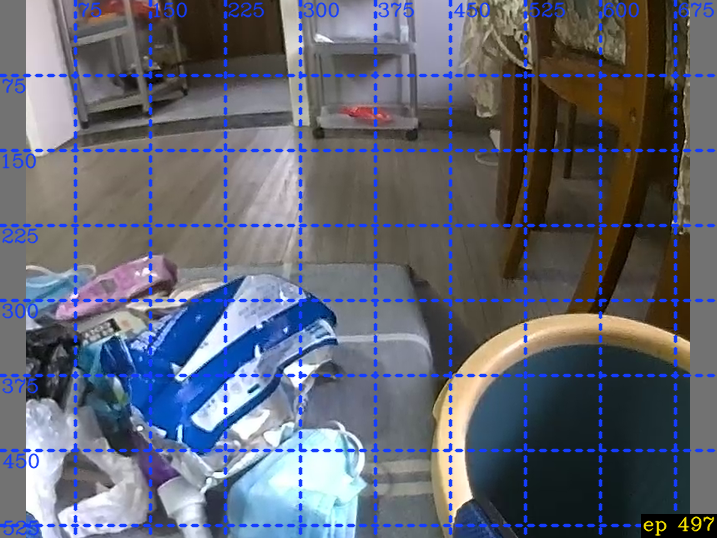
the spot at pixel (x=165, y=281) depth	40 cm
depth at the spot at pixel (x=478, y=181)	133 cm
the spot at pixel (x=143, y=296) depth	39 cm
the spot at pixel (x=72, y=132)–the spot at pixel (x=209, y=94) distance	74 cm
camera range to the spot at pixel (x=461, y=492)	22 cm
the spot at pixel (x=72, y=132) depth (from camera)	210 cm
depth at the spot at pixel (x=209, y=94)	252 cm
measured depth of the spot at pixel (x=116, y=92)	244 cm
